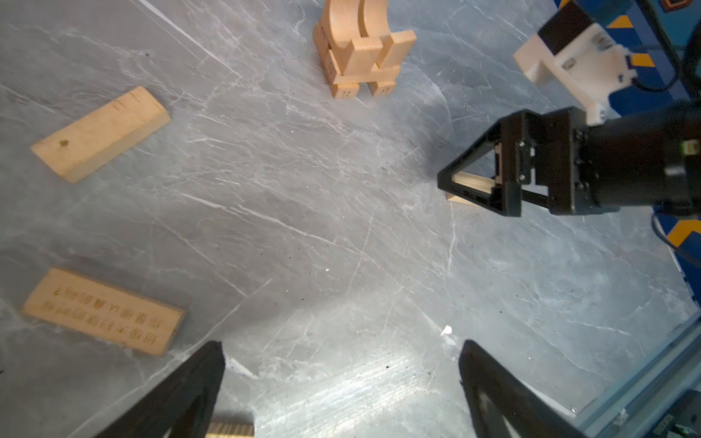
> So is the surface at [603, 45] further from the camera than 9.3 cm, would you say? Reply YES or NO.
YES
